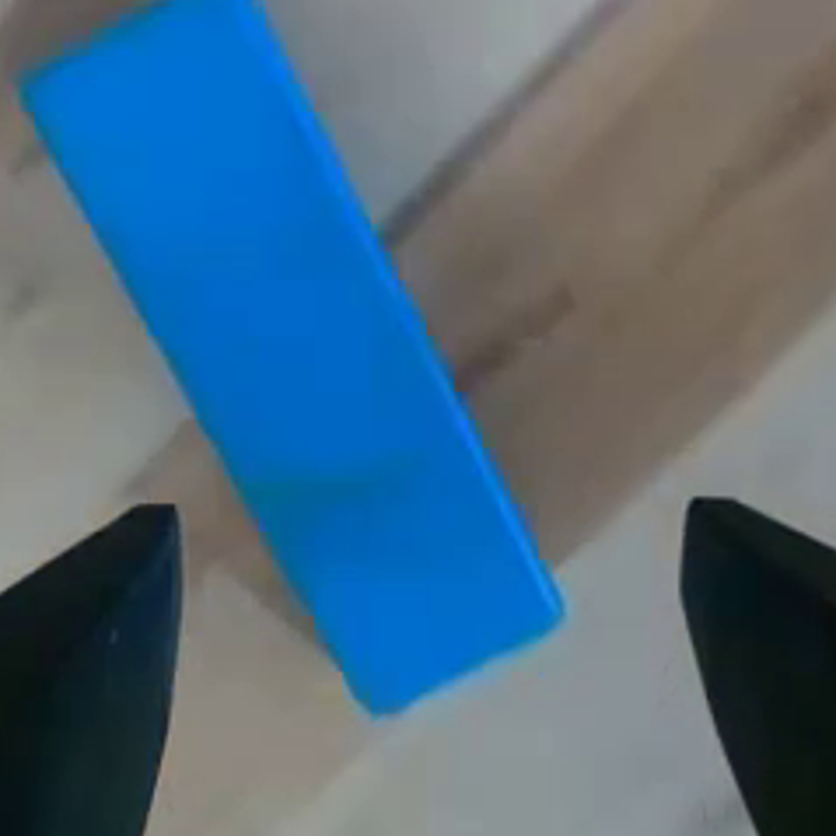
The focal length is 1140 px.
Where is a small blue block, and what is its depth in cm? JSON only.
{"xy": [169, 110], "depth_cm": 10.9}
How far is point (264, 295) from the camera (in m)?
0.112
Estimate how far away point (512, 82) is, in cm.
12.5
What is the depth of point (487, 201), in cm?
12.8
